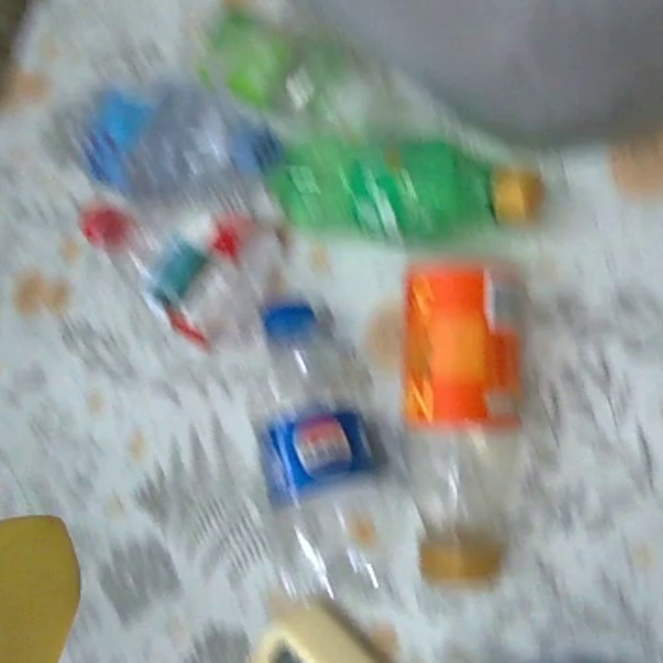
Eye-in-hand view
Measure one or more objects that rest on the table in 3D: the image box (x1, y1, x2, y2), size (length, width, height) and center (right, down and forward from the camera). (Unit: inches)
1. bottle with orange label: [403, 262, 524, 584]; [5.7, 2.0, 2.4]; [2.7, 1.8, 14.1] in
2. bottle with blue label: [253, 300, 388, 596]; [6.0, 3.9, 2.4]; [-0.7, 2.5, 16.4] in
3. green plastic bottle: [268, 135, 543, 243]; [6.5, 2.1, 2.5]; [1.5, -2.9, 15.9] in

